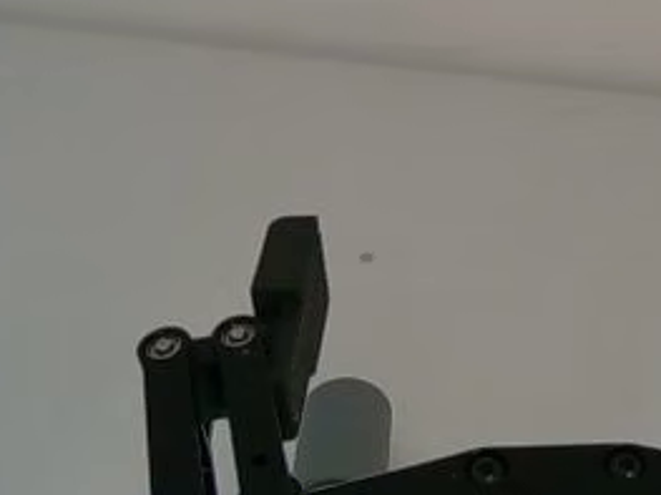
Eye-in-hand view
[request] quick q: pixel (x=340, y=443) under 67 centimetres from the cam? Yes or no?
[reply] yes
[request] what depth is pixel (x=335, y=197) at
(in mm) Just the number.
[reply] 417
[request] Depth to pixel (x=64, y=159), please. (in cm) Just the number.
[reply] 45.3
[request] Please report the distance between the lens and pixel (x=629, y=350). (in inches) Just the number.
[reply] 13.2
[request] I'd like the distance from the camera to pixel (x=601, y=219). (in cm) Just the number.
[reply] 39.0
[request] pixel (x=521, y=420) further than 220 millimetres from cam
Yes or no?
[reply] yes
